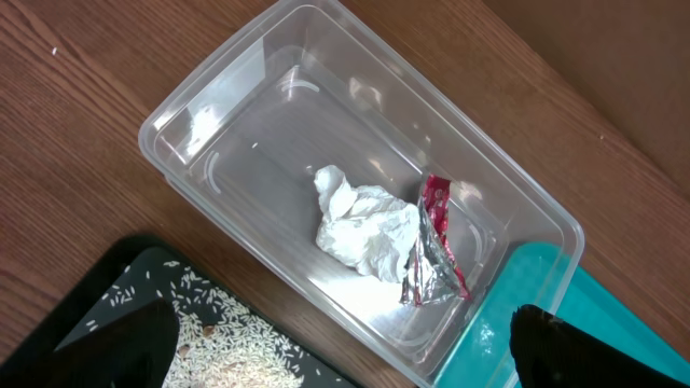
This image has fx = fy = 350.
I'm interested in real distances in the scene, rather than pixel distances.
The estimated distance from pixel 263,201 to pixel 473,110 is 10.5 inches.
The distance between the camera and pixel 631,204 comes out to 17.6 inches.
The direct distance between pixel 631,204 and pixel 96,192 works out to 23.8 inches.
